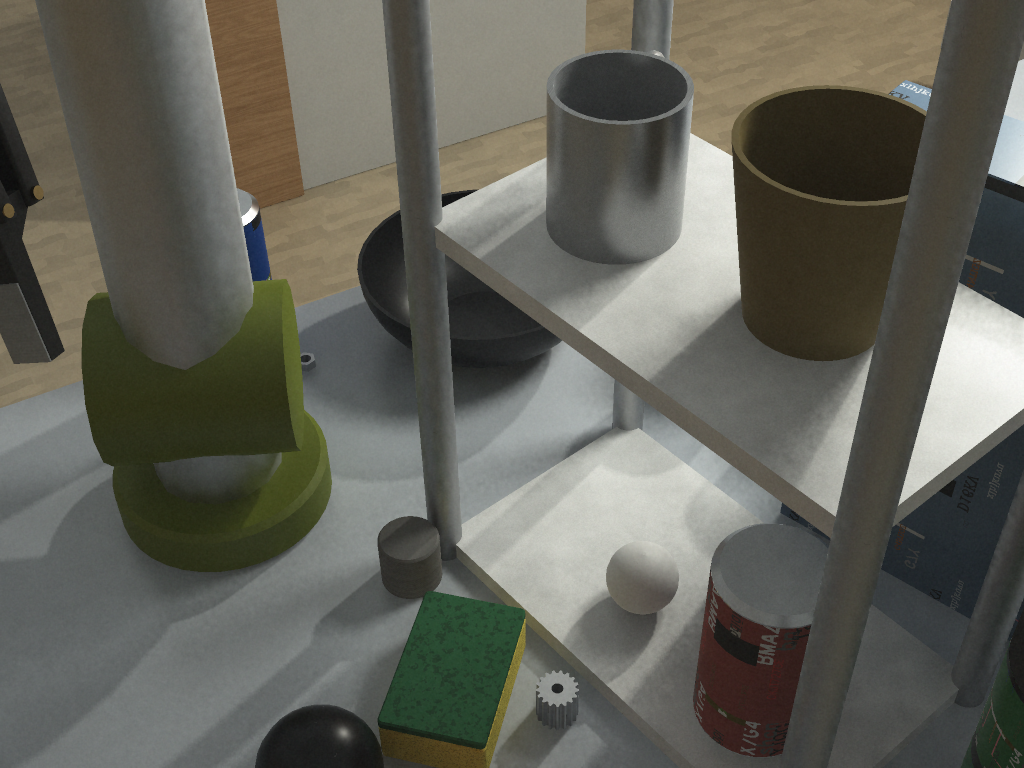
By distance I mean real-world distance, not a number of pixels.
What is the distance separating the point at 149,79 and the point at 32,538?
34.6 cm

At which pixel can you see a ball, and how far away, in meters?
(642, 577), 0.754 meters

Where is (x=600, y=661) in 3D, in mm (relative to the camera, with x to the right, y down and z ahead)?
(51, 159, 758)

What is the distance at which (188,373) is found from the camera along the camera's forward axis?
2.463 feet

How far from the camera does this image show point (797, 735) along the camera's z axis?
59.0 centimetres

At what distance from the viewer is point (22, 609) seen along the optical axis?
0.808 m

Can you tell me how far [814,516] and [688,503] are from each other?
1.059 feet

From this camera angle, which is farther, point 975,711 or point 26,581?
point 26,581

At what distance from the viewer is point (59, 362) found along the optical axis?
7.318 ft

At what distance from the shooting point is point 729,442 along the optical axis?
54.7cm

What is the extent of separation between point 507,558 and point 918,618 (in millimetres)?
250

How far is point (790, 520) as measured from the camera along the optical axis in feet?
2.794

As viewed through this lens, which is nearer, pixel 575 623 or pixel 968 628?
pixel 968 628

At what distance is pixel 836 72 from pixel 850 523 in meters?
2.591

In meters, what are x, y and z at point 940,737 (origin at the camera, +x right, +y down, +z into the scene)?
(0.238, 0.196, 0.733)

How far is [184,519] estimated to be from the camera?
32.02 inches

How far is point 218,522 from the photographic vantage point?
31.94 inches

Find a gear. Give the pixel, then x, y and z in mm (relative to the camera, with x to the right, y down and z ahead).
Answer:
(557, 700), at (25, 174, 727)

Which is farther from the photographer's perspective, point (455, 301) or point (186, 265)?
point (455, 301)
